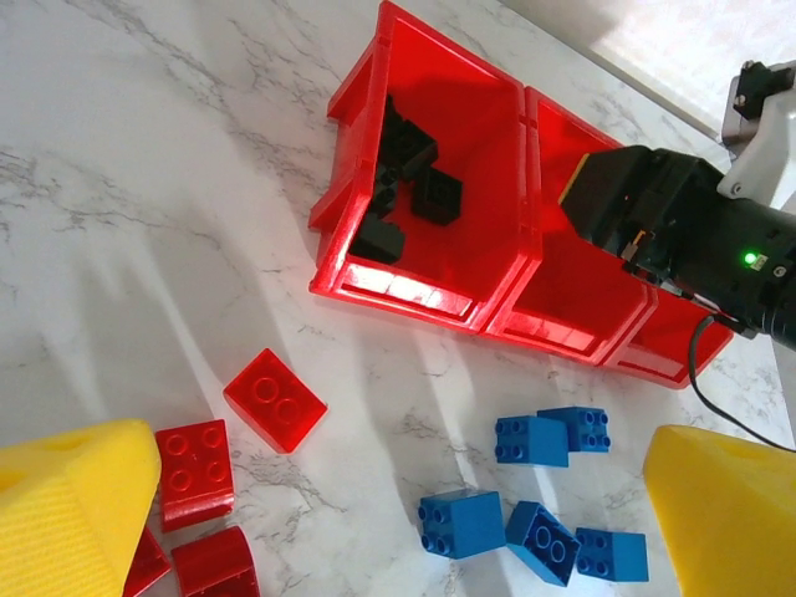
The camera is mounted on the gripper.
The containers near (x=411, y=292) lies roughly 206 millimeters from the fingertips.
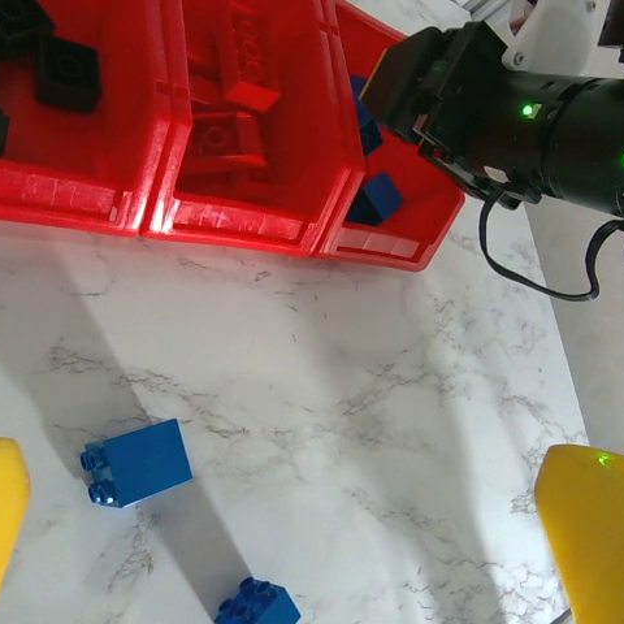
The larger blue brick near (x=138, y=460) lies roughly 165 millimeters from the fingertips.
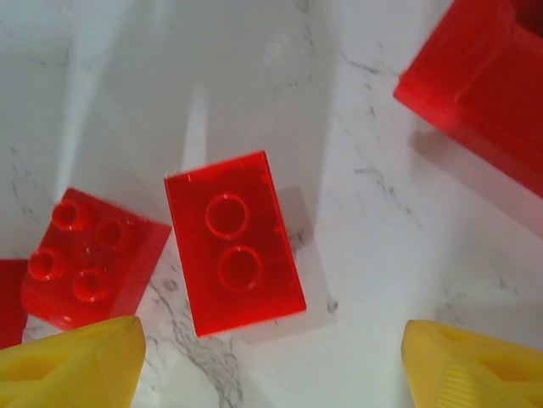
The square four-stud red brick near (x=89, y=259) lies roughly 60 millimeters from the fingertips.
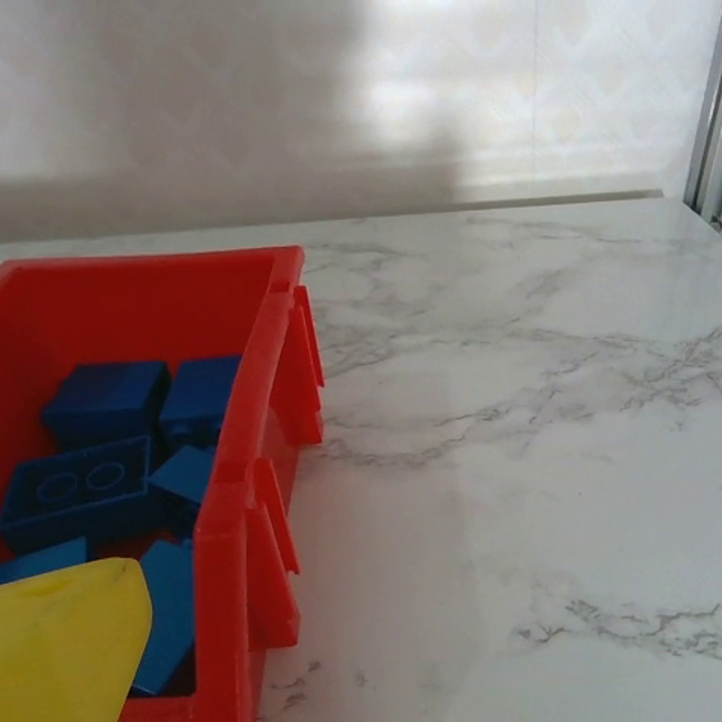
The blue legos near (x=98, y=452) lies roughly 181 millimeters from the fingertips.
